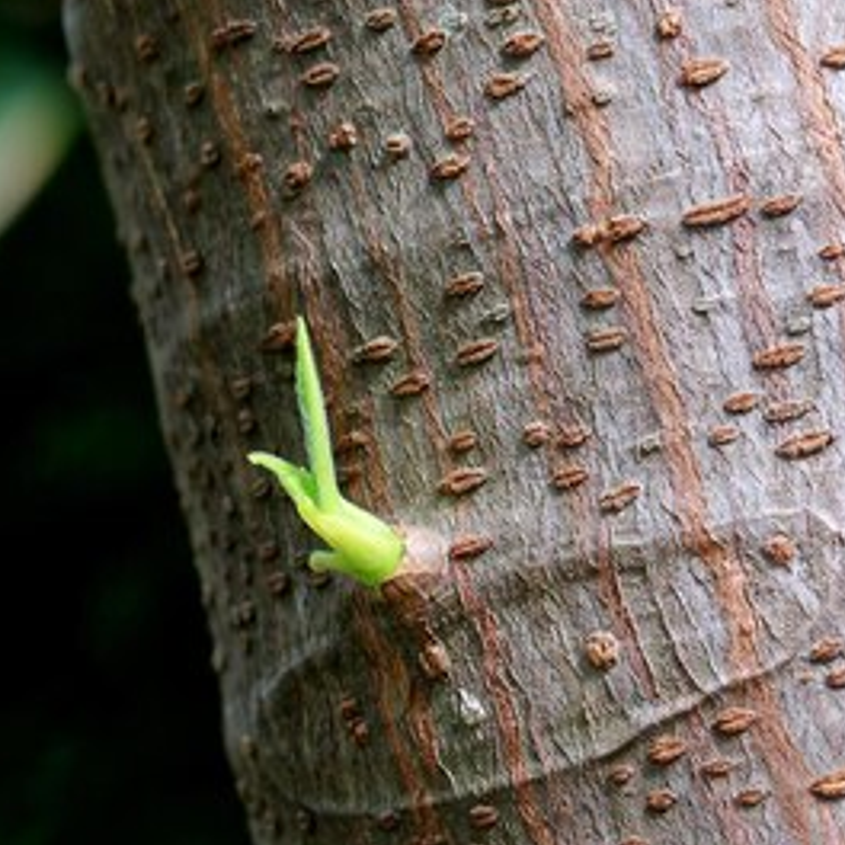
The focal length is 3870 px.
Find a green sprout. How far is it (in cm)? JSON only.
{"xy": [324, 494], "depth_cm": 42.0}
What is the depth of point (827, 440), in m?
0.415
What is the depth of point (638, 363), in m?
0.419
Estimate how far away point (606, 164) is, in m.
0.422
